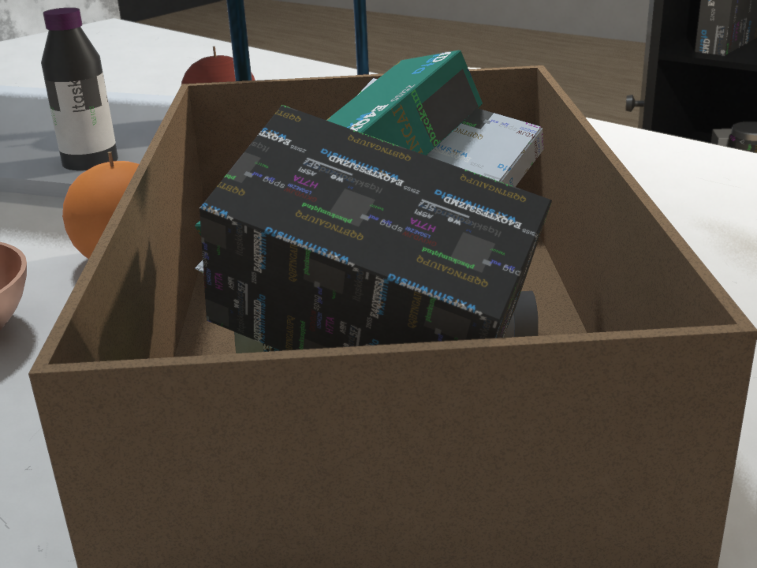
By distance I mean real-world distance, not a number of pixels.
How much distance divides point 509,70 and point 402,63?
130 millimetres

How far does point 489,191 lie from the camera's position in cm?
37.9

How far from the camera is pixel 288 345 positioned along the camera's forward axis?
0.400 metres

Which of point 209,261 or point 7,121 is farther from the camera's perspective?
point 7,121

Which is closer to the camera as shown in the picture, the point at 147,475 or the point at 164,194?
the point at 147,475

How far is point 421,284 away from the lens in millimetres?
343

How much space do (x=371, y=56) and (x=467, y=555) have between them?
3570 millimetres

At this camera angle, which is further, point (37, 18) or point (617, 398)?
point (37, 18)

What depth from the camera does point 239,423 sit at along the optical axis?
0.341 m

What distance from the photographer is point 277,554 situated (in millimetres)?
371

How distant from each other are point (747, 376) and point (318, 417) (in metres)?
0.159

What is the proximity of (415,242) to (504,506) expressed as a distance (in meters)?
0.110

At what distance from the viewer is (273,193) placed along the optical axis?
14.40 inches

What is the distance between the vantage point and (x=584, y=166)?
547 mm

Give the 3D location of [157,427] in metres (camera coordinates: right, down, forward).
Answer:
(-0.081, 0.052, 0.341)

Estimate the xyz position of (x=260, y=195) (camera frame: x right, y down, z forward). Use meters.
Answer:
(-0.046, -0.035, 0.365)

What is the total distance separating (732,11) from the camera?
66.77 inches
